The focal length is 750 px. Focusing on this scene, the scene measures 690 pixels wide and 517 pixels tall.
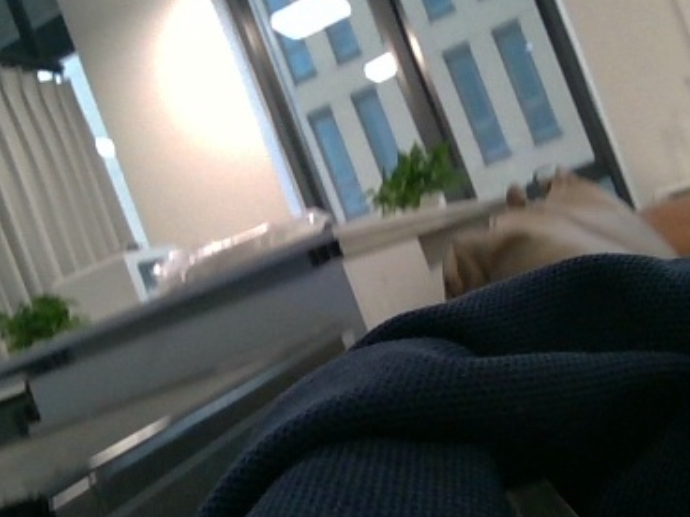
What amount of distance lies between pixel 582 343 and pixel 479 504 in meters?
0.034

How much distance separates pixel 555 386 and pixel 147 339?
2.955 feet

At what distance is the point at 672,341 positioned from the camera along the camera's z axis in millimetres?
92

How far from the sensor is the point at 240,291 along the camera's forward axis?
902 millimetres

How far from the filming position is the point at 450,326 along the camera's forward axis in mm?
101

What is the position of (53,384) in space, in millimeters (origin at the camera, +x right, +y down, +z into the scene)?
(-374, 163, 973)

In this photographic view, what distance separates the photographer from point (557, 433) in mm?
78

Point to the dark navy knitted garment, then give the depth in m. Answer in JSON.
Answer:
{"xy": [675, 420], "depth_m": 0.083}

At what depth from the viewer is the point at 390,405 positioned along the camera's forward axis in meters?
0.075

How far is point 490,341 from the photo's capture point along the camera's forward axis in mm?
99

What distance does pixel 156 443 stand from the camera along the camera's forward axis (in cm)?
47.7

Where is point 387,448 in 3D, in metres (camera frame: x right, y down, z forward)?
(0.004, 0.019, 0.074)

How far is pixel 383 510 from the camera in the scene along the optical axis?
70 mm

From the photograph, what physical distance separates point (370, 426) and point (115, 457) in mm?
402

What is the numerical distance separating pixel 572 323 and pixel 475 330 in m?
0.013
